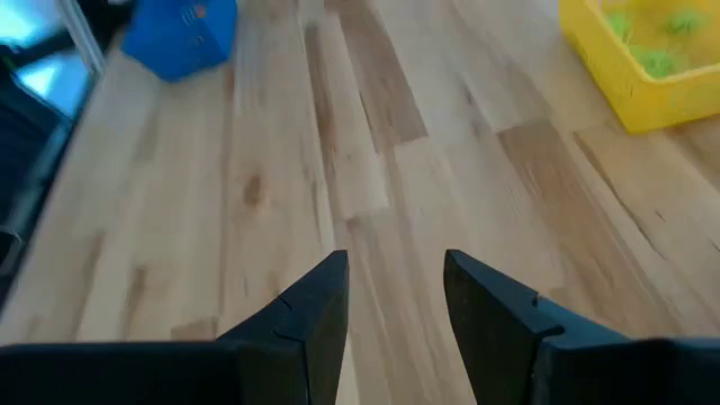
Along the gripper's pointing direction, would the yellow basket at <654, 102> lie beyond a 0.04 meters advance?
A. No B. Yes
B. Yes

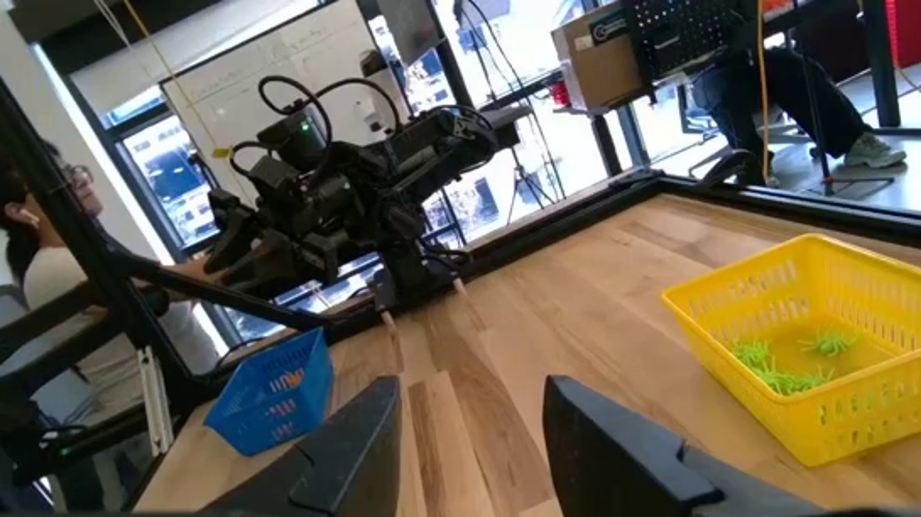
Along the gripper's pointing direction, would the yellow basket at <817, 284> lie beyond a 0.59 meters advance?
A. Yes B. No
B. No

